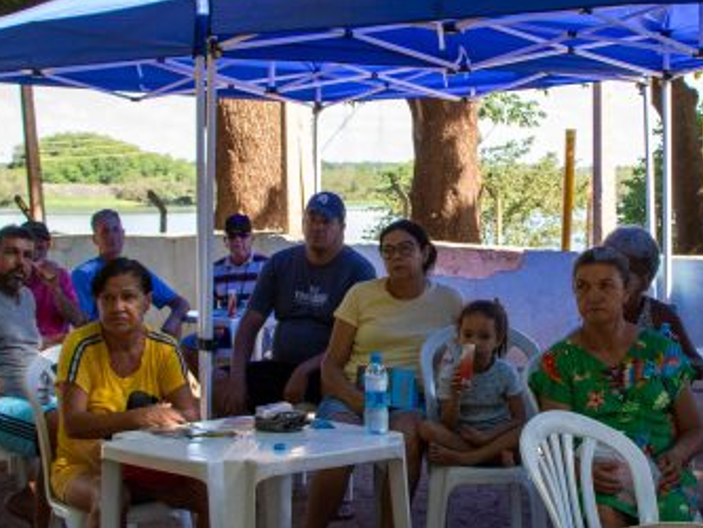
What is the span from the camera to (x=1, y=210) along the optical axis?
12.2m

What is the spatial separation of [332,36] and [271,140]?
4.08 meters

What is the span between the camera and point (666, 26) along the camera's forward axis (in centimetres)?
754

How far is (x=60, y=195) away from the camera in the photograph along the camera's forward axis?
652 inches

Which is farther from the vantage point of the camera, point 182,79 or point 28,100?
point 28,100

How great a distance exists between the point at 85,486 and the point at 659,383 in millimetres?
1838

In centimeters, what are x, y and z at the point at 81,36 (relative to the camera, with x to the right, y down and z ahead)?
(-115, -97, 673)

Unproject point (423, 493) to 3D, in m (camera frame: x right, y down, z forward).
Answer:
(0.35, 1.11, 7.62)

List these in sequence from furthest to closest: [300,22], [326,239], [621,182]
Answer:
1. [621,182]
2. [326,239]
3. [300,22]

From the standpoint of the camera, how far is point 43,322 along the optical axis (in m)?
7.71

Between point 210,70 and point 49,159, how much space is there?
9.50m

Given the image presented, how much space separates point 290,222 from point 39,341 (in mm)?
5082

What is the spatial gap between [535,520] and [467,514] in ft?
5.77

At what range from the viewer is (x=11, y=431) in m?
6.50

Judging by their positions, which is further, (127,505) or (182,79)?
(182,79)

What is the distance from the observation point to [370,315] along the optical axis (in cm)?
644

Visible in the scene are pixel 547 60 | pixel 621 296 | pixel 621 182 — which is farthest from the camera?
pixel 621 182

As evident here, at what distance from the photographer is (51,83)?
8.88 metres

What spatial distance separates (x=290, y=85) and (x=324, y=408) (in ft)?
12.0

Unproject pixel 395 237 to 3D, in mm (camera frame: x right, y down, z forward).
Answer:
(181, -108, 6377)

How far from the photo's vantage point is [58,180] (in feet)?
51.1

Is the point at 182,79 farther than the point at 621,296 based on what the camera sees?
Yes

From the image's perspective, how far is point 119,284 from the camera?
5.15 meters
